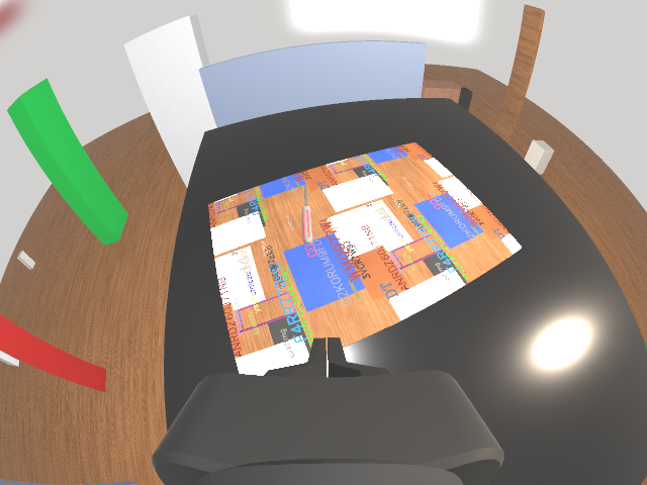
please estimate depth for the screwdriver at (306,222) Roughly 0.30 meters.
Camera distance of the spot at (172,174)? Roughly 2.07 meters.
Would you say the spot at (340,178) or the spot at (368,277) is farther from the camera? The spot at (340,178).
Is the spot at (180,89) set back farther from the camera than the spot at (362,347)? Yes.
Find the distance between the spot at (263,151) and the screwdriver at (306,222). Roughly 0.21 meters.
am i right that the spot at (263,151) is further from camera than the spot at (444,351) Yes.
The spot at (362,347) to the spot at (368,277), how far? Roughly 0.07 meters.
